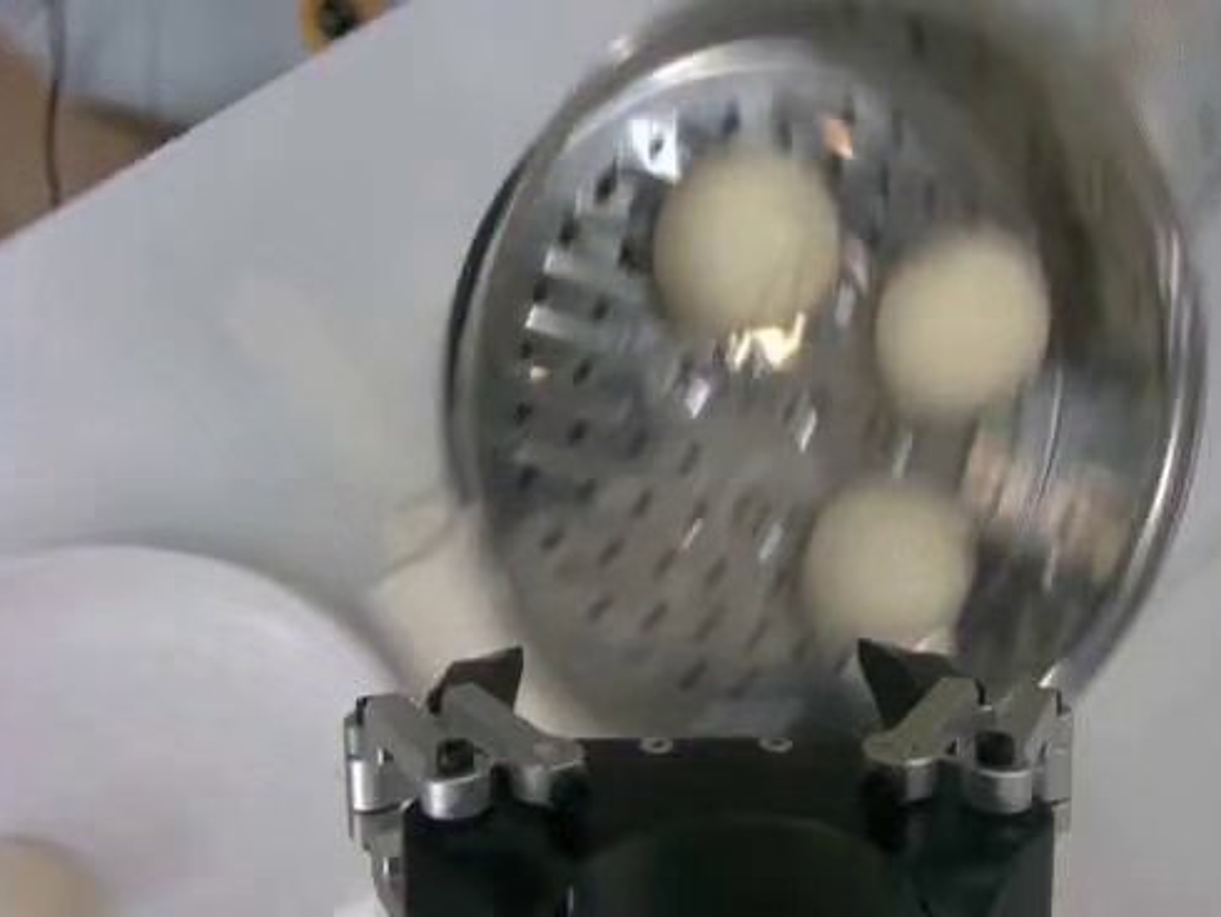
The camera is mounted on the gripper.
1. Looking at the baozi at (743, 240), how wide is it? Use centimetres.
Best guess: 7.4 cm.
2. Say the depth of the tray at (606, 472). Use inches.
Approximately 13.2 in.
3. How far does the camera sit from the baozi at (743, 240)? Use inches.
Its depth is about 12.2 in.
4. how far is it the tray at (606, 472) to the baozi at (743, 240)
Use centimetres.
That's roughly 10.6 cm.
